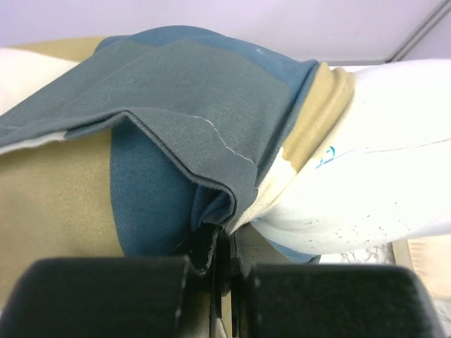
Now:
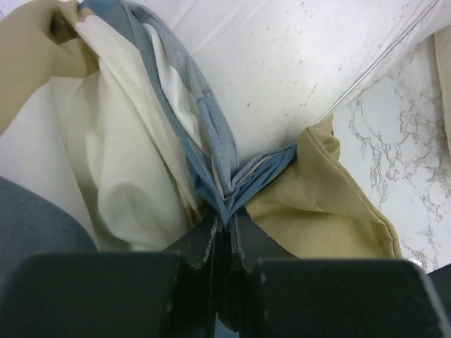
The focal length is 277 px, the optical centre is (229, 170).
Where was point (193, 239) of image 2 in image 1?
on the gripper
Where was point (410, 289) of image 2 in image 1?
on the gripper
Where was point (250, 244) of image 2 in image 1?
on the gripper
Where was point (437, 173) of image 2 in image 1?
hidden
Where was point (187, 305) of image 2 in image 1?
on the gripper
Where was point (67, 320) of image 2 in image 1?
on the gripper
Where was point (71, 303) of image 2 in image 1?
on the gripper
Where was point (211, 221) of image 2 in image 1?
on the gripper
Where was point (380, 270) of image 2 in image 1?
on the gripper
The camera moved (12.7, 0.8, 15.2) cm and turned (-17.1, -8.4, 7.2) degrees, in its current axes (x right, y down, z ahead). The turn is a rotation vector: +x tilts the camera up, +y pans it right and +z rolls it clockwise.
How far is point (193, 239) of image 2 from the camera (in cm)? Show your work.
Same point in image 1: it moves with the camera, so can't triangulate
Depth by eye ≈ 9.4 cm
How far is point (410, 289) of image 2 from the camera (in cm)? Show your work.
Same point in image 1: it moves with the camera, so can't triangulate
Depth by eye ≈ 3.3 cm
